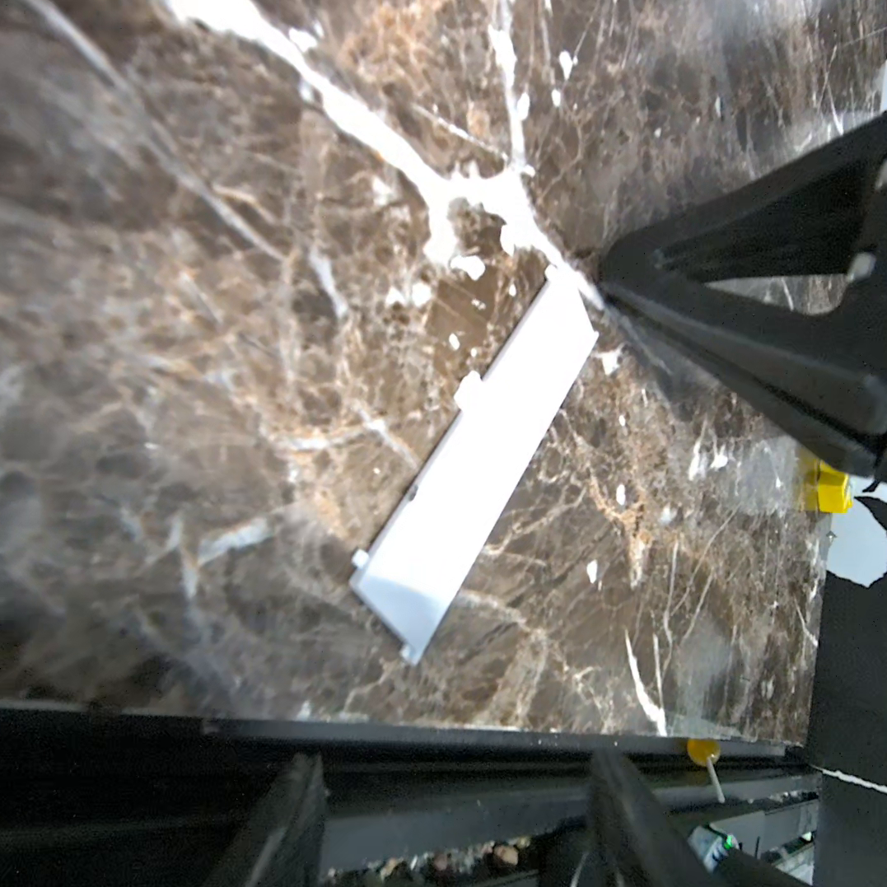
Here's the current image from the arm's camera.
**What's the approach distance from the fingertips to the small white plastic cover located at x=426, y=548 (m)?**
Around 0.035 m.

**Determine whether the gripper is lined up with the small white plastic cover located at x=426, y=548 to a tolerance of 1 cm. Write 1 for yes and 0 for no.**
0

